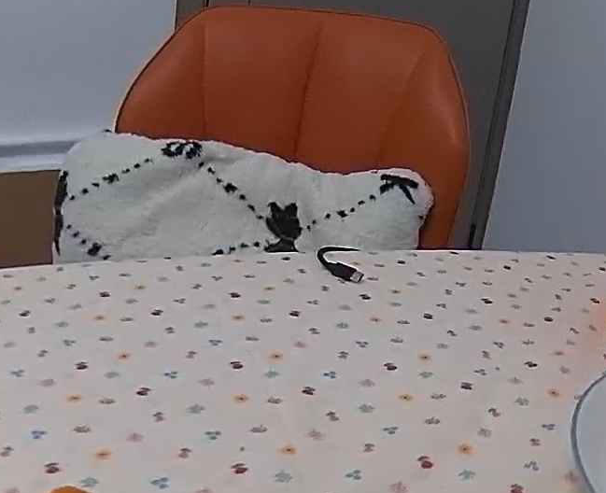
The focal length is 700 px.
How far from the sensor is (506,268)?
0.550m

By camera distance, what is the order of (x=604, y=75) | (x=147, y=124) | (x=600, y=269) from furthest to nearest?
(x=604, y=75)
(x=147, y=124)
(x=600, y=269)

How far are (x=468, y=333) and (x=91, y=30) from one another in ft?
4.621

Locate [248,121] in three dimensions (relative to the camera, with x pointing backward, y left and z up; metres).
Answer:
(-0.973, 0.078, 0.176)

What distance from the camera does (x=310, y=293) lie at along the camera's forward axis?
0.483 metres

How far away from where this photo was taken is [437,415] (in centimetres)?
35.5

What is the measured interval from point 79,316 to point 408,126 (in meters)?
0.589

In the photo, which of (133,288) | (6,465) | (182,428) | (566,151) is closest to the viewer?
(6,465)

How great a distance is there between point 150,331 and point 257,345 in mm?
69

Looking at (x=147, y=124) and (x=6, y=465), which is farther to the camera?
(x=147, y=124)

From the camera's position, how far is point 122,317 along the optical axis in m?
0.434

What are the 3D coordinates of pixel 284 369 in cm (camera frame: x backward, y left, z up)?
(-39.1, 1.1, -6.9)

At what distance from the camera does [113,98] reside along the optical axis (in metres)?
1.644

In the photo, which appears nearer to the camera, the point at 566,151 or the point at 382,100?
the point at 382,100

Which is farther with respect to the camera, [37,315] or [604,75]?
[604,75]

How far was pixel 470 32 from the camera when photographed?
1.756 m

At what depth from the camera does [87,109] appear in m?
1.640

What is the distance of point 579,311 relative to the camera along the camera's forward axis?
19.04 inches

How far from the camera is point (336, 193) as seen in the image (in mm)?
876

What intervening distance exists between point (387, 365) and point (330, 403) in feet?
0.180

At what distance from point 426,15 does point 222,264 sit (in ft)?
4.582

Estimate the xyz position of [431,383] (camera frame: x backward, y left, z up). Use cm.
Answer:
(-38.5, -7.3, -7.7)

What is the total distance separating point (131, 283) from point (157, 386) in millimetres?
131
